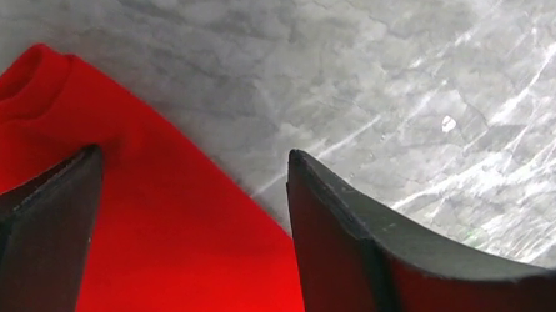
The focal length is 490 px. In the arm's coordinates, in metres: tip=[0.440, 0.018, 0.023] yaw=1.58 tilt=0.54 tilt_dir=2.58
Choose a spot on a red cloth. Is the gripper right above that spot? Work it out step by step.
Red cloth: pixel (191, 308)
Spot straight below the gripper: (183, 143)
Offset right in the image ≈ 0.003 m
Offset up in the image ≈ -0.079 m
Image right, in the arm's axes = (cos(yaw), sin(yaw)) = (cos(1.58), sin(1.58)) = (-0.009, 1.000)
Image up, in the arm's axes = (-sin(yaw), cos(yaw)) = (-1.000, -0.009)
Move = offset right * image right + offset up * image up = 0.003 * (-0.009, 1.000) + (-0.079) * (-1.000, -0.009) = (0.079, 0.004) m
New position = tip + move = (0.440, 0.018) + (0.079, 0.004) = (0.519, 0.022) m
Distance to move = sqrt(0.079^2 + 0.004^2) = 0.079 m
Lined up (within 0.02 m)? 0.079 >= 0.02, so no
